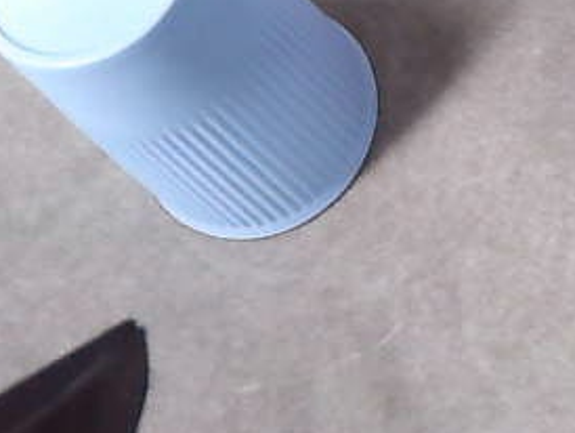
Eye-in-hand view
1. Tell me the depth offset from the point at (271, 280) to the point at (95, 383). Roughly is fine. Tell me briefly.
Looks like -0.19 meters.
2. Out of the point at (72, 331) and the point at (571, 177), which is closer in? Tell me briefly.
The nearer one is the point at (571, 177).
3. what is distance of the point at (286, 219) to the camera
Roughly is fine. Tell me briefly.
Roughly 0.30 meters from the viewpoint.
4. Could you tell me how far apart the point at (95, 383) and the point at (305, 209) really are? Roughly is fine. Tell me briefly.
Best guess: 0.19 meters.
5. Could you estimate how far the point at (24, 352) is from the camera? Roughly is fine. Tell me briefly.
That's 0.33 meters.
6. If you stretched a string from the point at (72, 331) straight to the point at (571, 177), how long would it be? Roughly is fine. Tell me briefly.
I'd say 0.17 meters.
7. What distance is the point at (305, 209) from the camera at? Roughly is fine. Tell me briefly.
The camera is 0.30 meters from the point at (305, 209).
